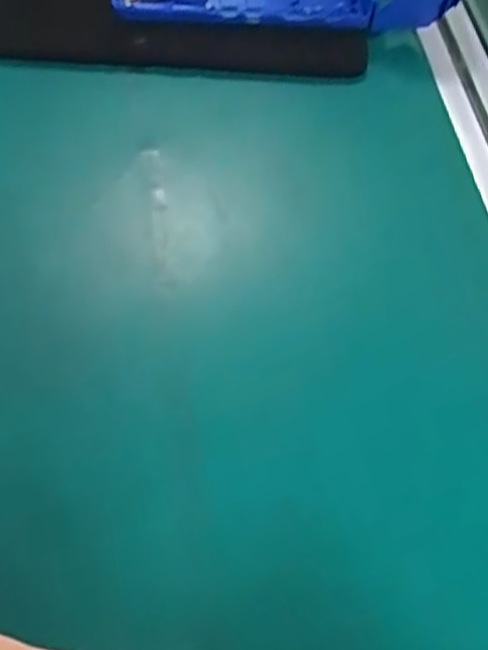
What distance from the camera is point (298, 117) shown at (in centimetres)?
45.0

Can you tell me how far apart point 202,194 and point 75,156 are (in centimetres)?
7.8

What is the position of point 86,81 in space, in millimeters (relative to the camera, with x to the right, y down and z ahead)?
(-99, -152, 449)

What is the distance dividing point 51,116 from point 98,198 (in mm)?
63

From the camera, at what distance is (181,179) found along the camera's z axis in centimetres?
43.4

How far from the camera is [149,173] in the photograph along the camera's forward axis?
1.401 ft

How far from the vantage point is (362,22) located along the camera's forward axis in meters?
0.472

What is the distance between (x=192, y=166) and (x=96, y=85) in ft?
0.268

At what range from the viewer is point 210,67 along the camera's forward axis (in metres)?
0.460

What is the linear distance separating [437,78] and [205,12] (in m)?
0.151

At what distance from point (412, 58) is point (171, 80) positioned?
6.05 inches

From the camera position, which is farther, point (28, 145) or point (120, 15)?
point (120, 15)

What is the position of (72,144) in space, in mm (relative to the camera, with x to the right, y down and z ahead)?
(-102, -107, 426)

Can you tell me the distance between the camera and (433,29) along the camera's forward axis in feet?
1.545

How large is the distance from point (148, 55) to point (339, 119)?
125mm

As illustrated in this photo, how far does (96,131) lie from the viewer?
0.429 meters

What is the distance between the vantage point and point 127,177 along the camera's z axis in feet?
1.385

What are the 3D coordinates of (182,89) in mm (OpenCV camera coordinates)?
(-38, -146, 450)

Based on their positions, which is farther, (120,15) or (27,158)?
(120,15)

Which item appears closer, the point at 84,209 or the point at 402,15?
the point at 84,209

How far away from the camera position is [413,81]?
18.29 inches
